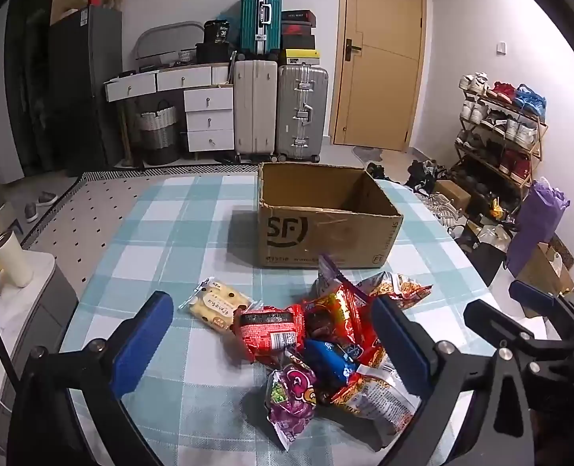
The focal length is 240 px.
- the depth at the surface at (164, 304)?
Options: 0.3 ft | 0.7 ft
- 0.3 ft
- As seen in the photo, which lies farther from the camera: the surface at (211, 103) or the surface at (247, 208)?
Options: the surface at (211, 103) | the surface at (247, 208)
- the surface at (211, 103)
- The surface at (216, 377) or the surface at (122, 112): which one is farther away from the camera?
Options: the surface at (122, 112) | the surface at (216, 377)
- the surface at (122, 112)
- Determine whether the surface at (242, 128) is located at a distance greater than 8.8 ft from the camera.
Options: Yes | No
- No
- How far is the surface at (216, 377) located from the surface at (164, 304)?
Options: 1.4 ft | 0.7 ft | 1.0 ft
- 0.7 ft
